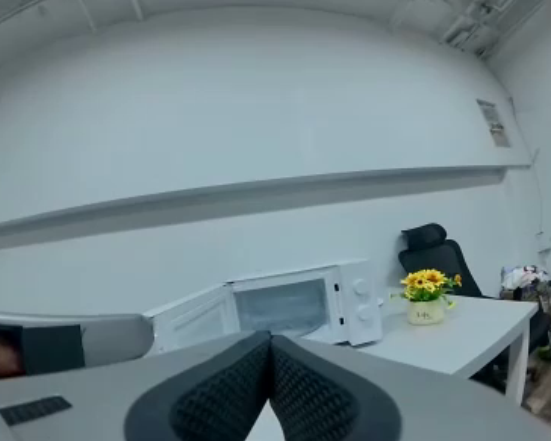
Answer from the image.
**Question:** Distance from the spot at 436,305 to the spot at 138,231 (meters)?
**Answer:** 1.516

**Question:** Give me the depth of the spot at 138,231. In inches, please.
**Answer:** 49.9

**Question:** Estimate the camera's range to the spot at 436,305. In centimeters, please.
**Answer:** 63.0

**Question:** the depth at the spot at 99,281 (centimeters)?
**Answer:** 118.1

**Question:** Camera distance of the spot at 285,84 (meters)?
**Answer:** 1.414

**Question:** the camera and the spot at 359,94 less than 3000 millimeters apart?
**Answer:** yes

